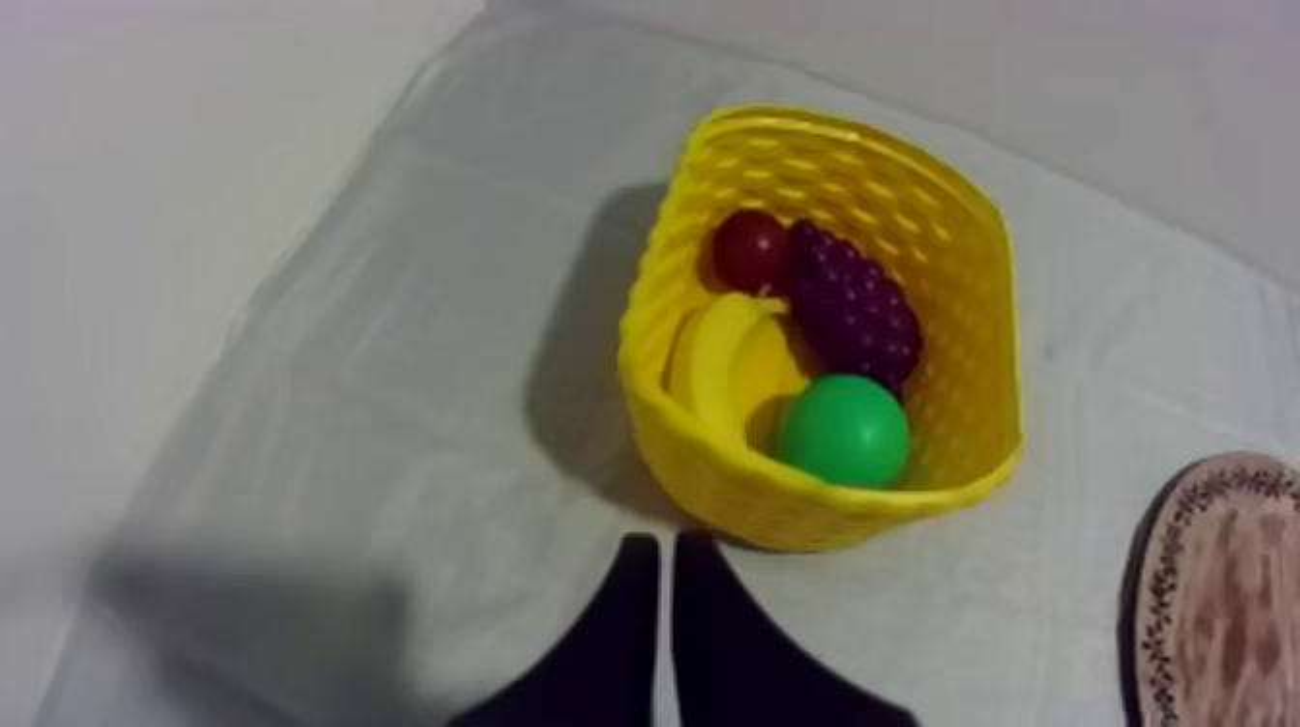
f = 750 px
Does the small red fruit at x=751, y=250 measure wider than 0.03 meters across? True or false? true
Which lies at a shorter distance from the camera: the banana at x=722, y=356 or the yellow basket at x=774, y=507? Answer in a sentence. Of the banana at x=722, y=356 and the yellow basket at x=774, y=507, the camera is closer to the yellow basket.
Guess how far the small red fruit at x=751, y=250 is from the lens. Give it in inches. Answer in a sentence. The small red fruit at x=751, y=250 lies at roughly 17.1 inches from the camera.
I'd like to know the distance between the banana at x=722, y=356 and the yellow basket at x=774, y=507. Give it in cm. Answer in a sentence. The estimated distance from the yellow basket at x=774, y=507 to the banana at x=722, y=356 is 12.3 centimeters.
